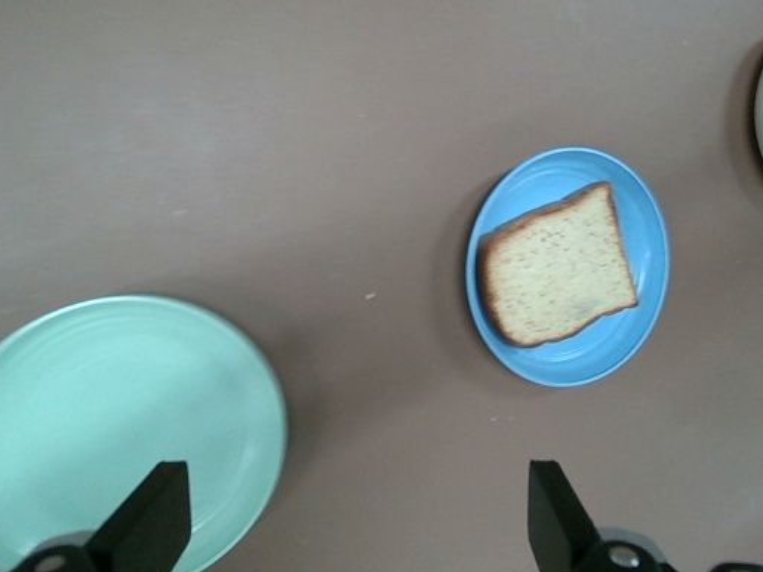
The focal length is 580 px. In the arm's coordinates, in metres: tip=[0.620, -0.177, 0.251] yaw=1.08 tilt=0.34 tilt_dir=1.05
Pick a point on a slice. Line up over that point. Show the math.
Slice: pixel (559, 268)
Going straight down, the gripper lands at: (260, 311)
Gap right in the picture ≈ 0.237 m
Gap up in the picture ≈ 0.019 m
Picture right, in the arm's axes = (cos(yaw), sin(yaw)) = (cos(1.08), sin(1.08)) = (0.471, 0.882)
Picture up, in the arm's axes = (-sin(yaw), cos(yaw)) = (-0.882, 0.471)
Move = gap right × picture right + gap up × picture up = 0.237 × (0.471, 0.882) + 0.019 × (-0.882, 0.471) = (0.095, 0.218) m
New position = tip + move = (0.620, -0.177) + (0.095, 0.218) = (0.715, 0.041) m
Length of the move = √(0.095² + 0.218²) = 0.238 m
Lined up before moving (within 0.02 m)? 0.238 ≥ 0.02, so no
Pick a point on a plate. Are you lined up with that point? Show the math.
Plate: pixel (571, 177)
Going straight down, the gripper lands at: (260, 311)
Gap right in the picture ≈ 0.263 m
Gap up in the picture ≈ 0.094 m
Picture right, in the arm's axes = (cos(yaw), sin(yaw)) = (cos(1.08), sin(1.08)) = (0.471, 0.882)
Picture up, in the arm's axes = (-sin(yaw), cos(yaw)) = (-0.882, 0.471)
Move = gap right × picture right + gap up × picture up = 0.263 × (0.471, 0.882) + 0.094 × (-0.882, 0.471) = (0.041, 0.276) m
New position = tip + move = (0.620, -0.177) + (0.041, 0.276) = (0.661, 0.099) m
Length of the move = √(0.041² + 0.276²) = 0.279 m
Lined up (within 0.02 m)? 0.279 ≥ 0.02, so no
